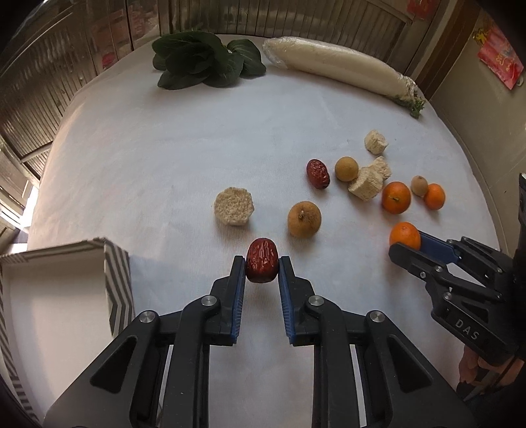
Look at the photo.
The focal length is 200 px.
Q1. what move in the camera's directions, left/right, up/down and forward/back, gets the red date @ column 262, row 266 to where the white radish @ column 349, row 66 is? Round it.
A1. right by 15 centimetres, then up by 27 centimetres, then forward by 13 centimetres

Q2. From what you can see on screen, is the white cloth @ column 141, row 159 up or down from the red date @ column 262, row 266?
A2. up

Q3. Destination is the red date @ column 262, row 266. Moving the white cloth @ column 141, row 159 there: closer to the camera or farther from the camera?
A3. closer

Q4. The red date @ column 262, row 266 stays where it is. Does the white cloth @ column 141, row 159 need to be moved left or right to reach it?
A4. right

